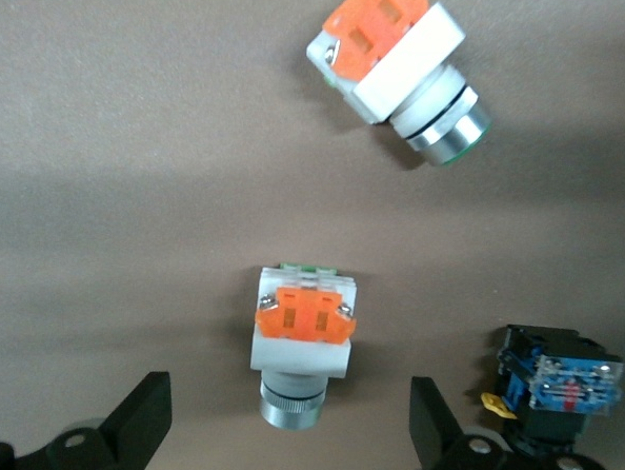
Give me the depth of the surface at (599, 55). A rough figure will do. 16 cm
The surface at (179, 469) is how far from the camera? A rough figure will do. 20 cm
Compare the surface at (487, 352) with the surface at (461, 60): which one is closer to the camera? the surface at (461, 60)
Please report the distance between the lens and the surface at (364, 33). A rough figure will do. 12 cm
Which sits closer to the camera, the surface at (163, 44) or the surface at (617, 453), in this frame? the surface at (163, 44)
How far do you reckon the surface at (364, 33) is from the surface at (163, 44)? A rough figure will do. 8 cm
